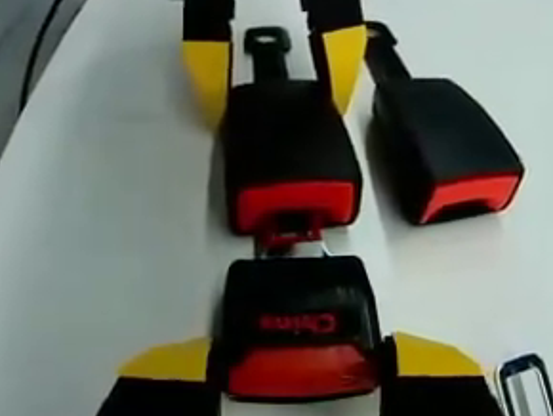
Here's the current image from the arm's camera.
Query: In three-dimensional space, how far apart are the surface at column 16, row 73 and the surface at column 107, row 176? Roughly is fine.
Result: 5 inches
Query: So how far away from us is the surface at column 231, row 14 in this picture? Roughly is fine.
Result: 6 inches
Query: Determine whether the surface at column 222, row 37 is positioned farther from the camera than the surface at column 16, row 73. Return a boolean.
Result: false
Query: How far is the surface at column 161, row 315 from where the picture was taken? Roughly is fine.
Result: 6 inches
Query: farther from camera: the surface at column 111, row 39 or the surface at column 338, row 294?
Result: the surface at column 111, row 39
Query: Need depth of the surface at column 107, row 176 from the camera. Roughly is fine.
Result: 7 inches
